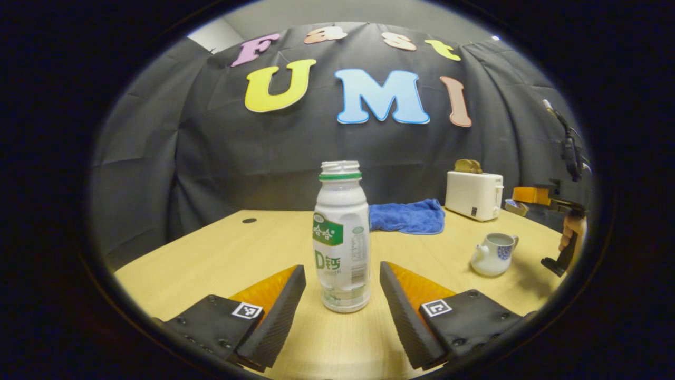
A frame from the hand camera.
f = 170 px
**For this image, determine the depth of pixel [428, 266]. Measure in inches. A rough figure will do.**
around 10 inches

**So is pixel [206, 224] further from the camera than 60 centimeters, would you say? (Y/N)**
Y

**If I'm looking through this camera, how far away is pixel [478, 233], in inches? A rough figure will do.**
around 13 inches

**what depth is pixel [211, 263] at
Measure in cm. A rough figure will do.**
around 27 centimeters

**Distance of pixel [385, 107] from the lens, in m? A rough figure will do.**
around 0.56 meters

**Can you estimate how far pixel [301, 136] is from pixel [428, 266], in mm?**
around 622 millimeters

